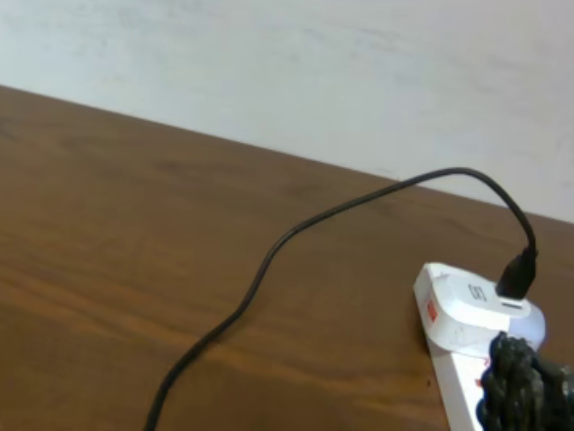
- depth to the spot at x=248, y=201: 50.2 centimeters
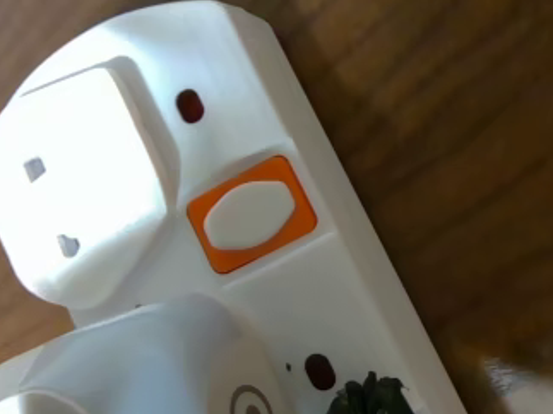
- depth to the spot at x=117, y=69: 11.1 centimeters
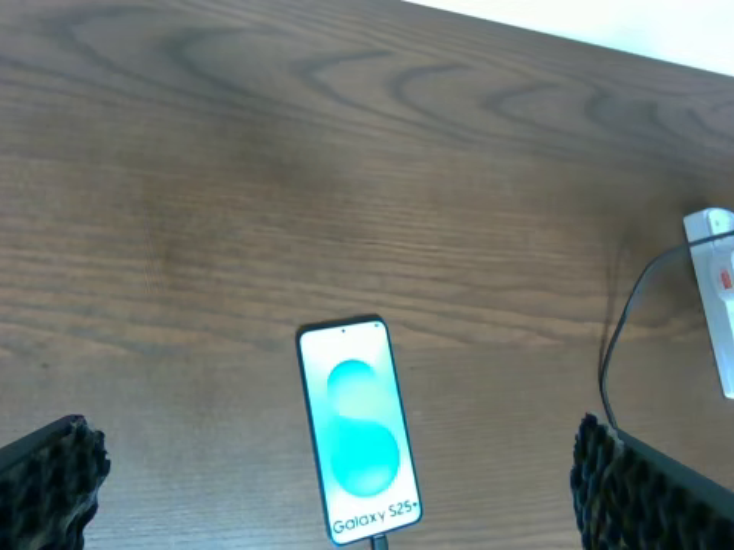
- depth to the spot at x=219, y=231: 37.9 centimeters
